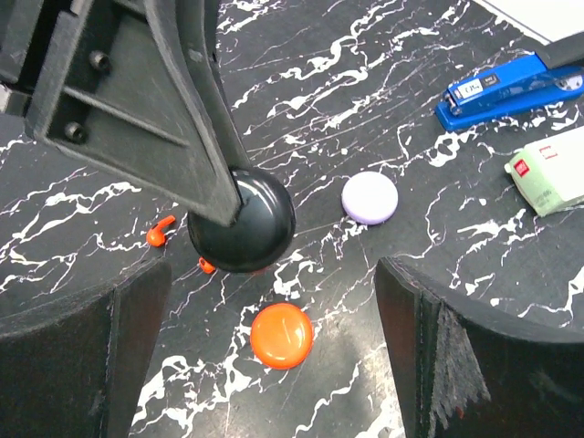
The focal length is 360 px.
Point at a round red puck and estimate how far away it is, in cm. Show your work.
Pixel: (281, 335)
Edges: (263, 363), (300, 308)
Size in the image = sqrt((300 - 263)**2 + (363 - 308)**2) = 66 px
Actual size ~ 5.0 cm
Depth = focal length * actual size / size in the image = 360 * 5.0 / 66 = 27.3 cm
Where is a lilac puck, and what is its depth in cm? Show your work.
Pixel: (370, 197)
Edges: (341, 198), (398, 198)
Size in the image = 398 - 341 = 57 px
Actual size ~ 4.9 cm
Depth = focal length * actual size / size in the image = 360 * 4.9 / 57 = 30.9 cm
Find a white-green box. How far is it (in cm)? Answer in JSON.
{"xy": [547, 168], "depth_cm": 29.1}
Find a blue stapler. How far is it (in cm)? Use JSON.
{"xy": [511, 87], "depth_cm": 32.6}
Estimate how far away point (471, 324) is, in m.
0.076
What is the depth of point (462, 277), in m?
0.301
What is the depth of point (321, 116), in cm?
37.7
